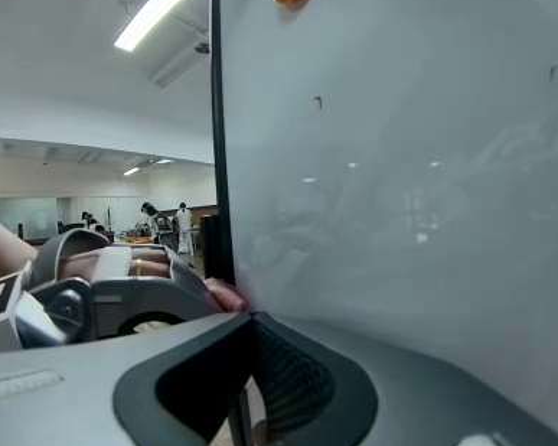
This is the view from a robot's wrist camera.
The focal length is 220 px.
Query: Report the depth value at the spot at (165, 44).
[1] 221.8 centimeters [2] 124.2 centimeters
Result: [1]
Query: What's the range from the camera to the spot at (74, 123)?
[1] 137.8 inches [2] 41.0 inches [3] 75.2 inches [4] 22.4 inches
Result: [3]
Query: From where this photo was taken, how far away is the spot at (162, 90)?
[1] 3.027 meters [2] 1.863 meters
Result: [1]
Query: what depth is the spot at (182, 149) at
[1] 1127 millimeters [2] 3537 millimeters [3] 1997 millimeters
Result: [2]
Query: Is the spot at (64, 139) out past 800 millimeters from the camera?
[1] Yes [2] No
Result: [1]
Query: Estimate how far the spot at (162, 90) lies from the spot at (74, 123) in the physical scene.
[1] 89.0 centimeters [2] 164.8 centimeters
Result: [2]
